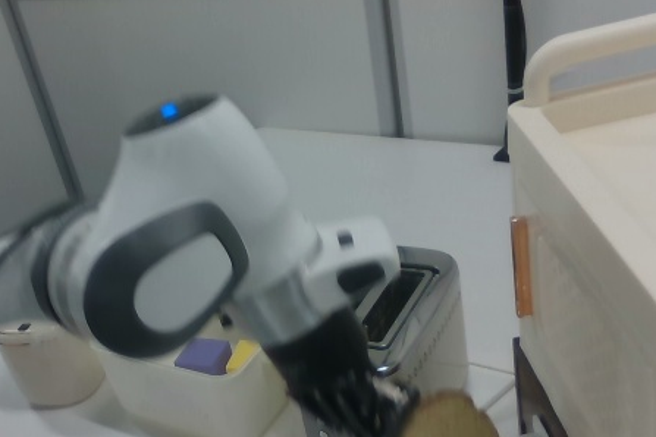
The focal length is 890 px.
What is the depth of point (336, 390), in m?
0.692
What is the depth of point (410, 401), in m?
0.659
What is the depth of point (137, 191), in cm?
55.3
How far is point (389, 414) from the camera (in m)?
0.664
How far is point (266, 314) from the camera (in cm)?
61.7
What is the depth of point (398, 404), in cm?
65.7
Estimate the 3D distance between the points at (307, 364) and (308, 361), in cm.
0.3
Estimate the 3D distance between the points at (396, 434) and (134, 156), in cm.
29.6
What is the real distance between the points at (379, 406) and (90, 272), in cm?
28.1
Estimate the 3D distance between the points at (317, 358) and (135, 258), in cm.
17.5
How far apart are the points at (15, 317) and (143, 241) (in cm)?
14.7
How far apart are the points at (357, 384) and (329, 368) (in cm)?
3.1
